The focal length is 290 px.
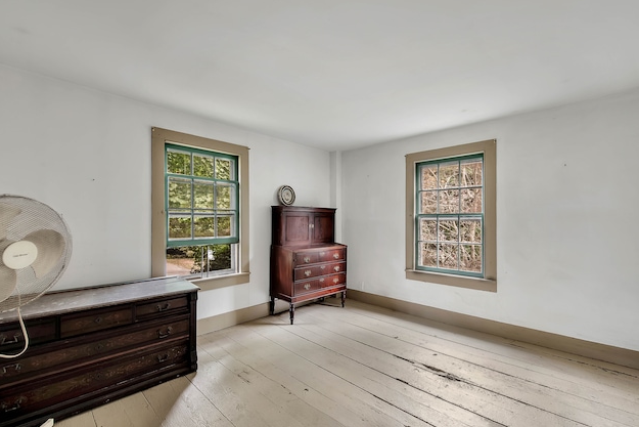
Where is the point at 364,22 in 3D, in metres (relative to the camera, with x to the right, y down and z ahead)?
(0.27, -1.15, 1.71)

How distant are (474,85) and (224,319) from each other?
12.0 ft

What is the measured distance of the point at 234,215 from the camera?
3.73 m

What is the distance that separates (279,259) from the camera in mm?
3922

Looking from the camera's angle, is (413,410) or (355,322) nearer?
(413,410)

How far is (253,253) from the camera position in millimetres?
3874

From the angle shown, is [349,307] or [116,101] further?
[349,307]

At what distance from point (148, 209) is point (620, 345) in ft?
15.7

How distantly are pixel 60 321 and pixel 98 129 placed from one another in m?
1.69

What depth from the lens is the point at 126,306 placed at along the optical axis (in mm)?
2261

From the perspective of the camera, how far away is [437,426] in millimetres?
1888

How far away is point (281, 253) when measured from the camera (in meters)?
3.89

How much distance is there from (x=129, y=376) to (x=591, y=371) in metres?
3.97

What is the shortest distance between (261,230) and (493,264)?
2.97m

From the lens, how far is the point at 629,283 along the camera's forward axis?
2619 mm

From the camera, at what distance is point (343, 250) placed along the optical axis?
14.5ft

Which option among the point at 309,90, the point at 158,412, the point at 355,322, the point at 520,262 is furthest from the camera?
the point at 355,322

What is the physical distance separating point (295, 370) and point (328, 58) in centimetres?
262

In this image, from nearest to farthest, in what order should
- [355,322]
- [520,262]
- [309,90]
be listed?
[309,90] < [520,262] < [355,322]

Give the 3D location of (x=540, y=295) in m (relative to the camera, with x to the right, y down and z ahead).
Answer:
(2.40, 0.89, 3.07)

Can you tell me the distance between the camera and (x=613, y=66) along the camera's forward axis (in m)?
2.17

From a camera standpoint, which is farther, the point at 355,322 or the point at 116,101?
the point at 355,322

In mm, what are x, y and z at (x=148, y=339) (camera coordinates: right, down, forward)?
(-1405, 1036, 2363)
